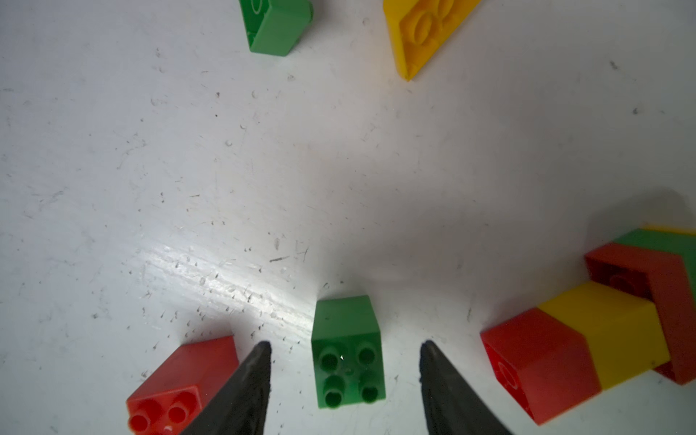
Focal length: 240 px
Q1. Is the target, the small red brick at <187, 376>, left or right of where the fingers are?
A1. left

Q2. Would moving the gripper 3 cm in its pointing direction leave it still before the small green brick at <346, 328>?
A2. no

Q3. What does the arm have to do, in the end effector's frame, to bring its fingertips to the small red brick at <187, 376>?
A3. 7.5 cm to the left, 2.7 cm down, 0.8 cm forward

